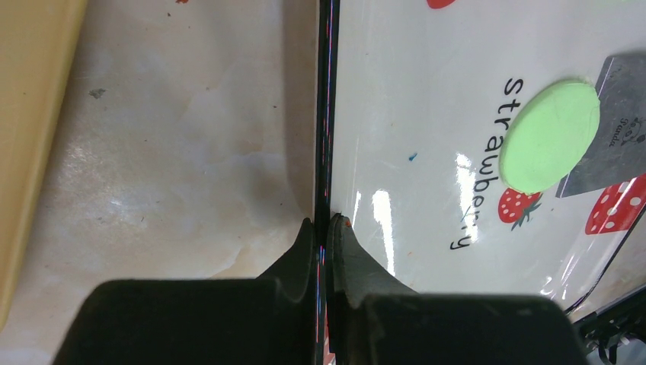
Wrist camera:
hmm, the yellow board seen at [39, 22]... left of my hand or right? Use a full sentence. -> Relative to my fingers, the yellow board seen at [39, 22] is on my left.
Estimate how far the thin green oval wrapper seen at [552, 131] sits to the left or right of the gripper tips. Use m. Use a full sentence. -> The sideways correction needed to align the end effector with the thin green oval wrapper seen at [552, 131] is 0.122 metres to the right.
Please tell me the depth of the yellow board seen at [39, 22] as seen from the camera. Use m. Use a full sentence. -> The depth of the yellow board seen at [39, 22] is 0.086 metres.
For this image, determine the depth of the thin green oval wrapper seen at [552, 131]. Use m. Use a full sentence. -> The thin green oval wrapper seen at [552, 131] lies at roughly 0.178 metres from the camera.
